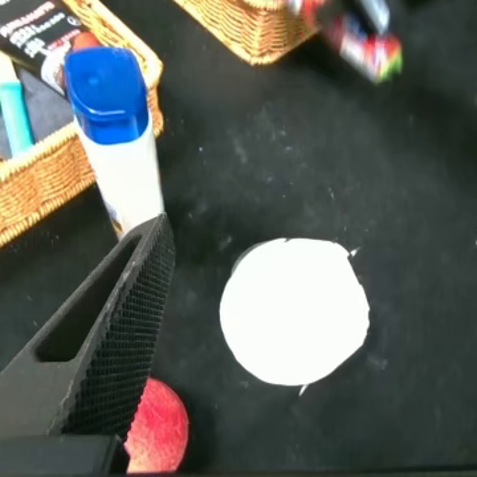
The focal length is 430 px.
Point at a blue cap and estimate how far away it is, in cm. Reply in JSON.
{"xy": [106, 86], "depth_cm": 18.2}
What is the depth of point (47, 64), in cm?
30.7
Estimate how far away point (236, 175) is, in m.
0.368
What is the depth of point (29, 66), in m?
0.312
